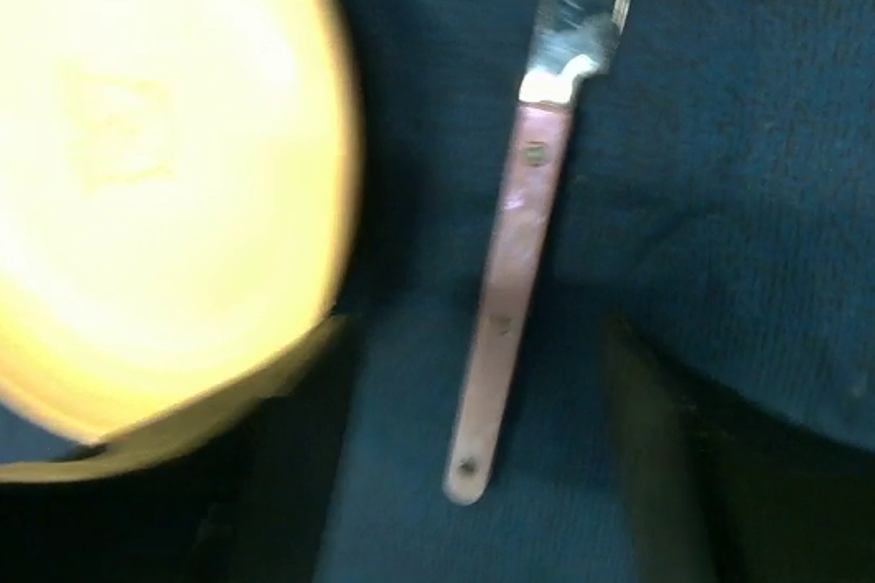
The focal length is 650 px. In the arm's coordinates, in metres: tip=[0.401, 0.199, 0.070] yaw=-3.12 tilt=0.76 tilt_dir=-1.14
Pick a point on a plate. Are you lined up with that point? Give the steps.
Plate: at (135, 124)
Going straight down, the gripper lands at: (510, 302)
Error right in the picture ~ -0.118 m
Error up in the picture ~ 0.047 m
Picture right, in the arm's axes = (cos(yaw), sin(yaw)) = (cos(-3.12), sin(-3.12)) = (-1.000, -0.022)
Picture up, in the arm's axes = (-sin(yaw), cos(yaw)) = (0.022, -1.000)
Move = error right * picture right + error up * picture up = -0.118 * (-1.000, -0.022) + 0.047 * (0.022, -1.000) = (0.119, -0.044) m
Target = tip + move = (0.401, 0.199) + (0.119, -0.044) = (0.520, 0.155) m
Distance to move = sqrt(0.119**2 + (-0.044)**2) = 0.127 m
Lined up (within 0.02 m)? 0.127 >= 0.02, so no
